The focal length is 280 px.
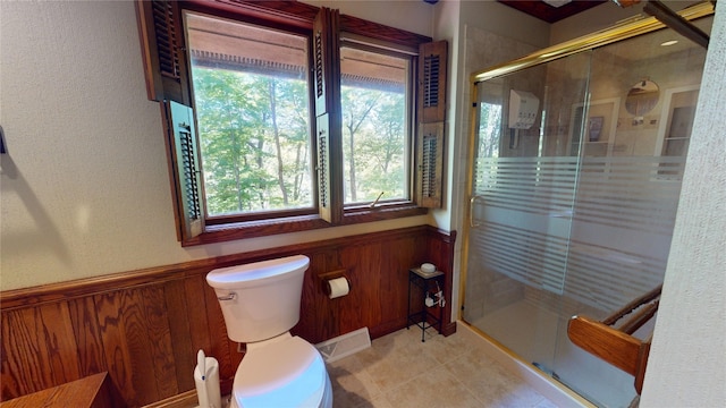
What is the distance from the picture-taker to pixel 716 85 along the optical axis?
0.35 meters

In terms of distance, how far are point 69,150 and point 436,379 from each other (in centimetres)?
212

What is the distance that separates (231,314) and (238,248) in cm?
33

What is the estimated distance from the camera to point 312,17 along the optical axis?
153 centimetres

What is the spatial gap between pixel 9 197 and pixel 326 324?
5.13 ft

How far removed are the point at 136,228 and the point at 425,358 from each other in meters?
1.79

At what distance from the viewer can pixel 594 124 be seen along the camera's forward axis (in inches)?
76.0

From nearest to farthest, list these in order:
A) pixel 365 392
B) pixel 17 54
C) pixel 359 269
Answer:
pixel 17 54 < pixel 365 392 < pixel 359 269

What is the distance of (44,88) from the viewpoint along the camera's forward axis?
3.52ft

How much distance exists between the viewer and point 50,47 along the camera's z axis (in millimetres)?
1064

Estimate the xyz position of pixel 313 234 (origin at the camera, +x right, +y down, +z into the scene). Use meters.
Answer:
(-0.30, 0.18, 1.68)

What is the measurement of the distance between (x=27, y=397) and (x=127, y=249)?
672 millimetres

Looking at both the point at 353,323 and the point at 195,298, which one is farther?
the point at 353,323

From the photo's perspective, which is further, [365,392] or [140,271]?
[365,392]

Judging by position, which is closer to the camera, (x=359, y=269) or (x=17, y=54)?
(x=17, y=54)

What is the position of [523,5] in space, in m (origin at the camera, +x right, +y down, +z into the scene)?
(1.13, -1.40, 1.97)

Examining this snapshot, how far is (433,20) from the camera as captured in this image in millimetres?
1878

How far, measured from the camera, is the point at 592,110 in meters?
1.95

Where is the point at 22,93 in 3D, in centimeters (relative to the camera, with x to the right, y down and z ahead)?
(-127, -41, 104)

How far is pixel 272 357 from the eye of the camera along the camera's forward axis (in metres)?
1.27

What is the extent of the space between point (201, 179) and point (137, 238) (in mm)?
380

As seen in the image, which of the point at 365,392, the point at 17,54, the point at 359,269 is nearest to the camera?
the point at 17,54

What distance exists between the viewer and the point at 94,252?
1.22 metres
